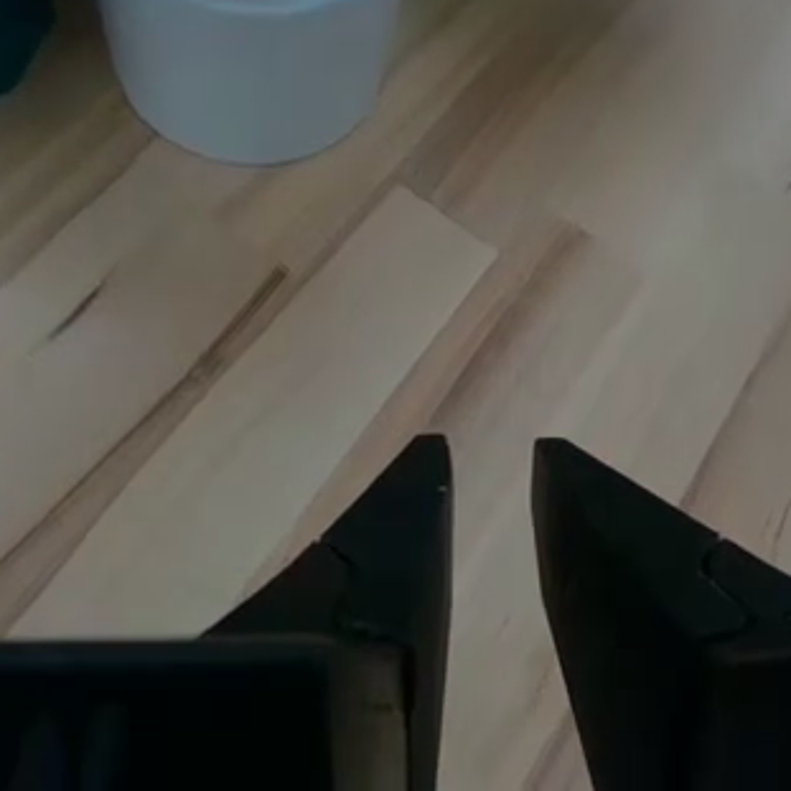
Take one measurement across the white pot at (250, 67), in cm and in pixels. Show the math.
Actual size ≈ 8.5 cm
Edges: (103, 20), (395, 20)
Apparent size = 395 - 103 = 292 px
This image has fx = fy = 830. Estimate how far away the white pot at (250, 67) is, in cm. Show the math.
Distance = focal length × actual size / apparent size = 830 × 8.5 / 292 = 24.2 cm
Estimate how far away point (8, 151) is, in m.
0.26
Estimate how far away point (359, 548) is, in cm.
7.3
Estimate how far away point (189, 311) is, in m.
0.25
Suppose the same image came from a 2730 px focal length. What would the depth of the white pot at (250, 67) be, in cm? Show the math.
Distance = focal length × actual size / apparent size = 2730 × 8.5 / 292 = 79.5 cm
